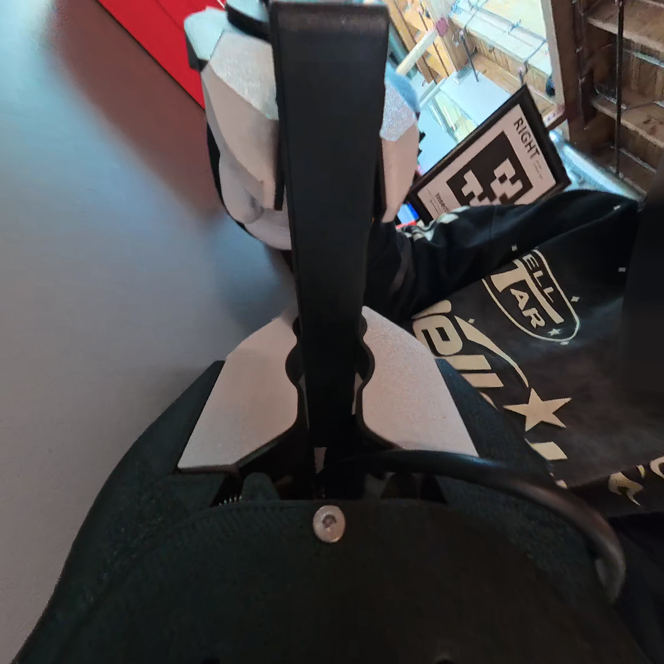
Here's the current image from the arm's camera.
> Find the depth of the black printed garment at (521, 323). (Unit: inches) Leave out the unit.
13.0
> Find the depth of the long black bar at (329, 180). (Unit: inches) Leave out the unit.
2.7
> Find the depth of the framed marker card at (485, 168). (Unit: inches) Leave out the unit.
24.9
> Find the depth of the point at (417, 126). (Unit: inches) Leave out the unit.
3.9
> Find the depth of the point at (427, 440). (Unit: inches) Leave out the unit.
2.7
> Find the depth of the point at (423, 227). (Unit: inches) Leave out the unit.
17.9
